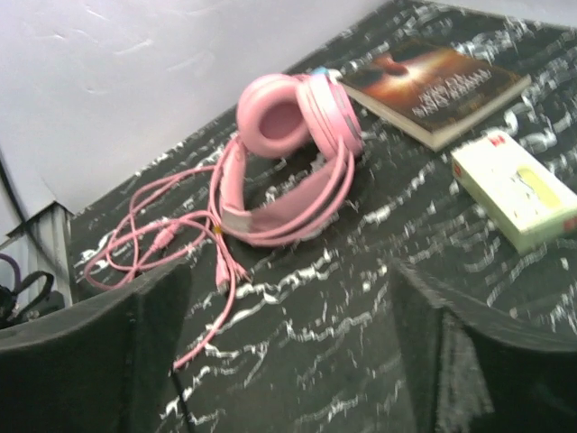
Question: Which horizontal way, in image terms, does the book located at column 427, row 87 need to be moved to align with the gripper?
Answer: Left

Question: Is the book located at column 427, row 87 to the left or right of the pink headphones located at column 287, row 115 in the image?
Answer: Right

